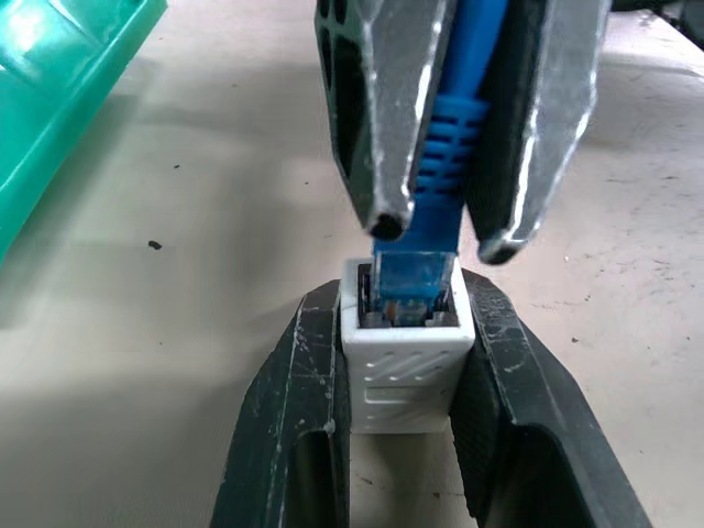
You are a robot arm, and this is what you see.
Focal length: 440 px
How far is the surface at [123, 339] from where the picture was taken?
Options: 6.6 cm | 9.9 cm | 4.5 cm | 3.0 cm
9.9 cm
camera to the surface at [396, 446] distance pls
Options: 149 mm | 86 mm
86 mm
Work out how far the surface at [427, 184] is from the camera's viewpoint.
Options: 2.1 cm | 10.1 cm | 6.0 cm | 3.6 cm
6.0 cm
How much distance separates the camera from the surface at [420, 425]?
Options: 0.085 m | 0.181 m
0.085 m
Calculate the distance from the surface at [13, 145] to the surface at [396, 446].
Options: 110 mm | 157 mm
110 mm
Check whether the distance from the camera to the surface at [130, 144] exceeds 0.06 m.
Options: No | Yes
Yes
